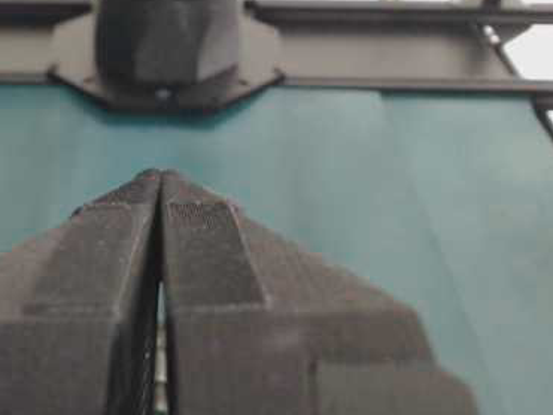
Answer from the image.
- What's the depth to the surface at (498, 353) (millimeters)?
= 520
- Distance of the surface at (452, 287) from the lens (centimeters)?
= 56.1
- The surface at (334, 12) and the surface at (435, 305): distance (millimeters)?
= 402
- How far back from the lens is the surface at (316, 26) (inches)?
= 33.9
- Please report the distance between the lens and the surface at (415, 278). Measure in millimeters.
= 563
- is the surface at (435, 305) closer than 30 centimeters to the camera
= No.
